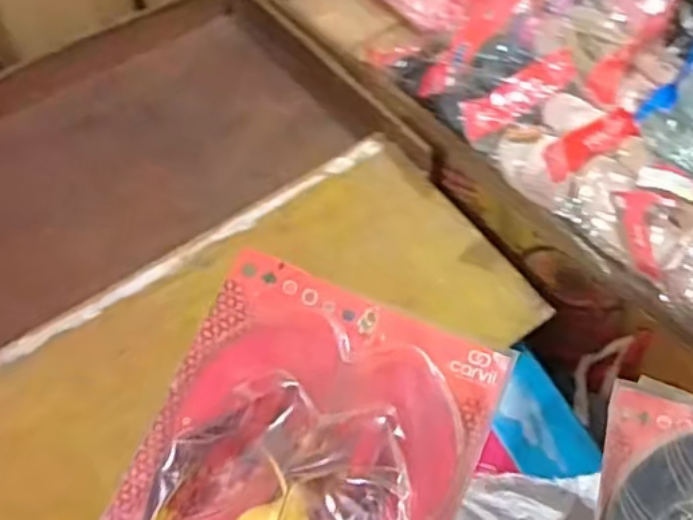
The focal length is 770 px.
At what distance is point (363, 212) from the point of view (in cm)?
114.5

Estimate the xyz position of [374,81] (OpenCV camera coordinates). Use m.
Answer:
(0.050, -0.275, 1.280)

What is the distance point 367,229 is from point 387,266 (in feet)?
0.201

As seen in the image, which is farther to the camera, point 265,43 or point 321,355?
point 265,43

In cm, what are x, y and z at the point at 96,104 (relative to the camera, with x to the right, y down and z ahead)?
(-37.0, -22.6, 128.5)

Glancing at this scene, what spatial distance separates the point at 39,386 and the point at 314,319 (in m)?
0.583

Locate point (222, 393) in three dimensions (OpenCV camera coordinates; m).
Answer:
(-0.080, 0.089, 0.515)

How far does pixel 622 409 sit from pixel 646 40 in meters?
0.874

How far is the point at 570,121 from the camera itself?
3.694ft

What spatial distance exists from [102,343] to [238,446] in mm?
565

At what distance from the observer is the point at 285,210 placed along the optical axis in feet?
3.797

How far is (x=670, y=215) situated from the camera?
0.978 m

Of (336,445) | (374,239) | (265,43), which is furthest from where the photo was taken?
(265,43)

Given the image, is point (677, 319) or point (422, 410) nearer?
point (422, 410)

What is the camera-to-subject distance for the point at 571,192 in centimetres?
100.1

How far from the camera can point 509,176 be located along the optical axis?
1.072 meters

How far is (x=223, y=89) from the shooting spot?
1298mm

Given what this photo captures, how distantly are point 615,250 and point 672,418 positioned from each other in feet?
1.717

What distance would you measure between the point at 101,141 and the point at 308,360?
2.749ft

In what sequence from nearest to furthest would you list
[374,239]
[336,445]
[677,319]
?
[336,445]
[677,319]
[374,239]

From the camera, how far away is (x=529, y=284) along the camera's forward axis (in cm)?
108.8

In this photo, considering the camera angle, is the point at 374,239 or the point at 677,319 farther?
the point at 374,239

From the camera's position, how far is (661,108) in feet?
3.719
